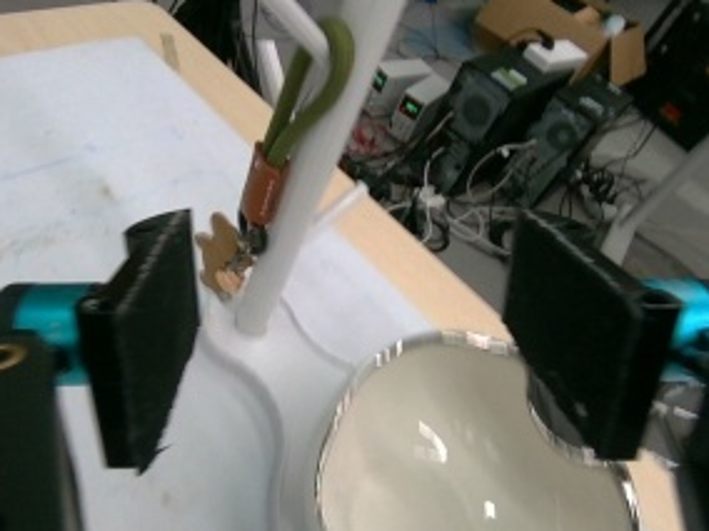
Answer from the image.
The distance from the camera to the spot at pixel (400, 148) exceeds that to the spot at pixel (338, 504) by 147.9 cm.
The straight-line distance between the spot at pixel (400, 148) and the spot at pixel (338, 504) is 156.0 cm.
Between the spot at pixel (96, 178) and the spot at pixel (303, 223), the object deeper in the scene is the spot at pixel (96, 178).
Of the two, the spot at pixel (440, 310) and the spot at pixel (465, 272), the one nearest the camera is the spot at pixel (440, 310).
The depth of the spot at pixel (205, 305) is 31.7 cm.
